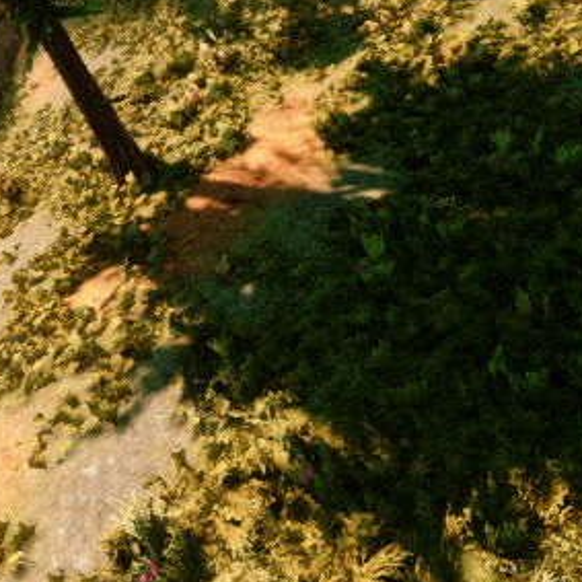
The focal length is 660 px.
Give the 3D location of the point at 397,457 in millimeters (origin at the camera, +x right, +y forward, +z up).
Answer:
(732, 5554, -1187)

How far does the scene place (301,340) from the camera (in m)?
6.83

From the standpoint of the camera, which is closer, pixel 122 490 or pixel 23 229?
pixel 122 490

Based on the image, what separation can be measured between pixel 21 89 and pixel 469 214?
14128 mm

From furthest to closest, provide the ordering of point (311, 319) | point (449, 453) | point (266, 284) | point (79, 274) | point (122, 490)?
point (79, 274), point (266, 284), point (311, 319), point (122, 490), point (449, 453)

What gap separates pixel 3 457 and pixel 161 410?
68.7 inches

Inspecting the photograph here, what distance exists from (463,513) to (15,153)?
13.2m

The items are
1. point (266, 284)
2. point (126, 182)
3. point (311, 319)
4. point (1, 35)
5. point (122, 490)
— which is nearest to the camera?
point (122, 490)

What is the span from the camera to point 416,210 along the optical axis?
7.49 m

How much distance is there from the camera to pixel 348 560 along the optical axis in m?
5.00

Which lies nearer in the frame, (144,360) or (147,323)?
(144,360)

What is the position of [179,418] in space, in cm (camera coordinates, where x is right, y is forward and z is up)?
(-110, 648, -116)

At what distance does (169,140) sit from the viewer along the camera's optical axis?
11.5 meters

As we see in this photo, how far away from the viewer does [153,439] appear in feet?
20.9

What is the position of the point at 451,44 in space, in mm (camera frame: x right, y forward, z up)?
(2377, 10015, 3753)

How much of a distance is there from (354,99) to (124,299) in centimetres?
490

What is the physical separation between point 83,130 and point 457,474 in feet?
35.3

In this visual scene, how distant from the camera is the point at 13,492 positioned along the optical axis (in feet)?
20.7

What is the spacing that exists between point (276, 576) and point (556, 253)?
3.81 metres

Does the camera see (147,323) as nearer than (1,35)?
Yes

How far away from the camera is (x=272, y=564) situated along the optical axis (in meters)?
5.12

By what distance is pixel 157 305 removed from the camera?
785 centimetres

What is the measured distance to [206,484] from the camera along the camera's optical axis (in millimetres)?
5820
